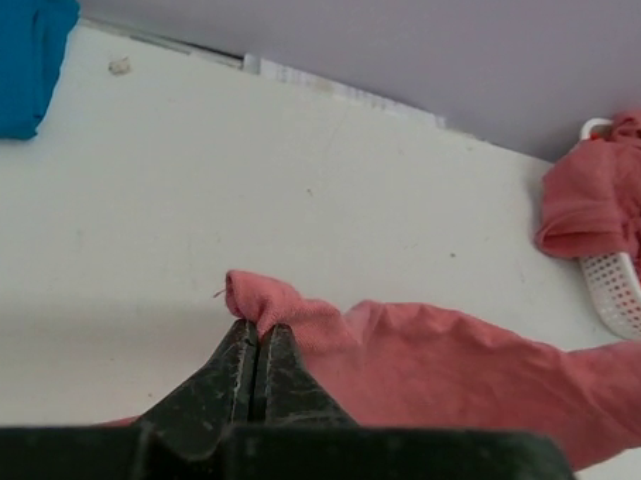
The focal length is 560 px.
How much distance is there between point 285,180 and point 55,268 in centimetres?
28.4

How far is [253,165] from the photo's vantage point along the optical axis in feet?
2.171

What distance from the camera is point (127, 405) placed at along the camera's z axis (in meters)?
0.470

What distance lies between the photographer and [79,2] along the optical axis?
67.4cm

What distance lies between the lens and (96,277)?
0.514 m

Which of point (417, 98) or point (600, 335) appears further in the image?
point (417, 98)

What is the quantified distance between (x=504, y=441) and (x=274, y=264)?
0.577 m

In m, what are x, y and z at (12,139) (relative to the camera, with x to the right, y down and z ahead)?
(-0.310, -0.102, 0.541)

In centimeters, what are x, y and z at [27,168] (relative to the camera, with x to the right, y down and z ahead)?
(-29.2, -7.1, 53.8)

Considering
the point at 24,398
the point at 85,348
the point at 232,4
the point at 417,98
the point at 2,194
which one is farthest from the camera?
the point at 417,98

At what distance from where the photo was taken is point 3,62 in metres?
0.542

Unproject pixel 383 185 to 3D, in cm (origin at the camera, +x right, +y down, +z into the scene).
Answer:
(8.1, -7.0, 73.8)

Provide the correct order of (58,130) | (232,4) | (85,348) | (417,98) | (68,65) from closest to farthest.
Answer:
(85,348)
(58,130)
(68,65)
(232,4)
(417,98)

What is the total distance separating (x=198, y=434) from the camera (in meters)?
0.073

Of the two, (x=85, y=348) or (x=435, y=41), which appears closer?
(x=85, y=348)

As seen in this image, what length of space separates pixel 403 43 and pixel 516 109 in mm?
225

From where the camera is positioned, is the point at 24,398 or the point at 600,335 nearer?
the point at 24,398

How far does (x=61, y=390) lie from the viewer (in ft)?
1.485

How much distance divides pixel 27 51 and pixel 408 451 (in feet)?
2.111

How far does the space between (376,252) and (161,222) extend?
25.7 cm

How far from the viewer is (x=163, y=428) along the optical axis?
0.076 m

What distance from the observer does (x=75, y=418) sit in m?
0.447

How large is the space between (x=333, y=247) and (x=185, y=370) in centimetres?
23.3
